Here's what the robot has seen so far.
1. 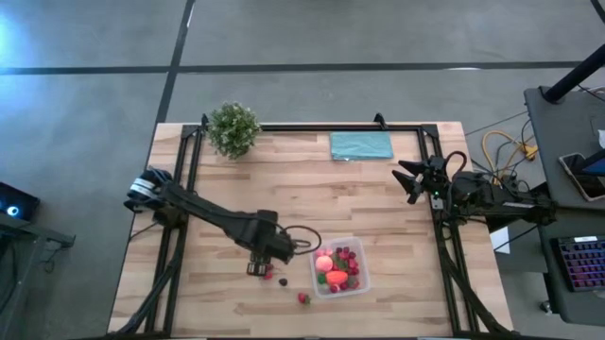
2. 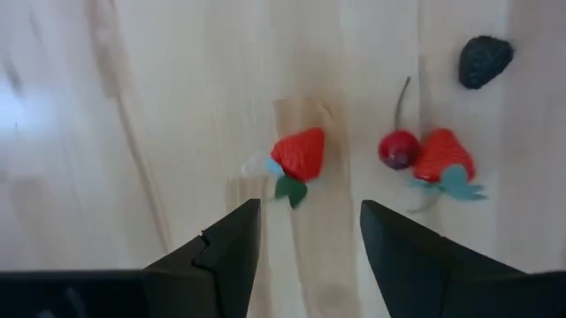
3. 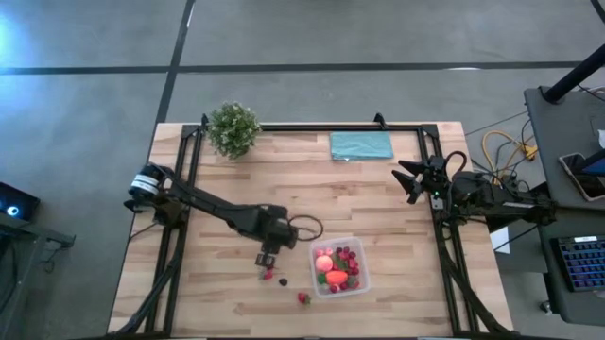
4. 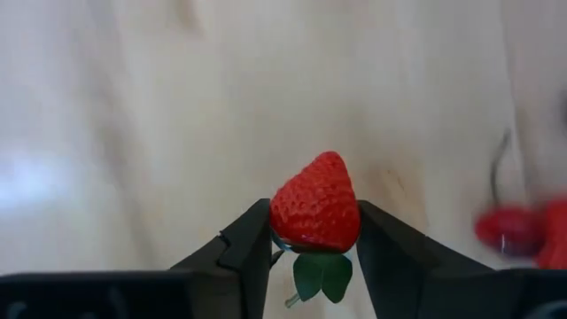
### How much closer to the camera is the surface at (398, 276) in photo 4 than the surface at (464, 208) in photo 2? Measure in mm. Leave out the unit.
119

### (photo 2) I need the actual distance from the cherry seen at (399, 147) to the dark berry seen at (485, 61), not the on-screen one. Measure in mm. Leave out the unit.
63

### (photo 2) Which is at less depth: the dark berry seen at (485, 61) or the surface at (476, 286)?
surface at (476, 286)

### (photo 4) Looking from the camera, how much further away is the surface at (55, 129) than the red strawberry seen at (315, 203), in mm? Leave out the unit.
66

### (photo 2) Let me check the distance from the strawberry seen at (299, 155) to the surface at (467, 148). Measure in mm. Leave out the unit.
107

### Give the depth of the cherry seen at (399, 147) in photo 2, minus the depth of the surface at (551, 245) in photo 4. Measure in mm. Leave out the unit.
46

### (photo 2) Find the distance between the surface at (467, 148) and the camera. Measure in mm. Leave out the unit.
178

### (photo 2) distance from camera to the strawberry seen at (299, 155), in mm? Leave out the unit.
165

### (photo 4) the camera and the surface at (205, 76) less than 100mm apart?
no

